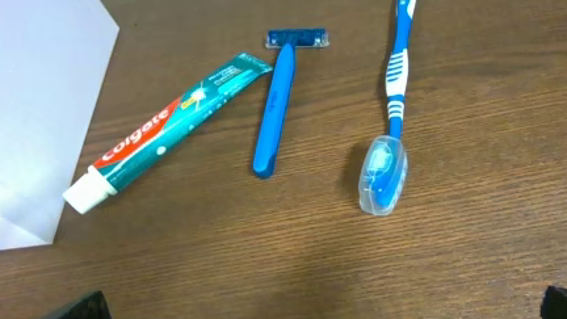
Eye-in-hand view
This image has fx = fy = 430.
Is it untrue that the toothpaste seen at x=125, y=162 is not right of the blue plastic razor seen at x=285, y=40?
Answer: no
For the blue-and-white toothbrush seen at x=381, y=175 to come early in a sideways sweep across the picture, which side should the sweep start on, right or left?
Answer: right
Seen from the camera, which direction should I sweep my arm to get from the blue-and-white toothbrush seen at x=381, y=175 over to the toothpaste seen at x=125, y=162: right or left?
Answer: left
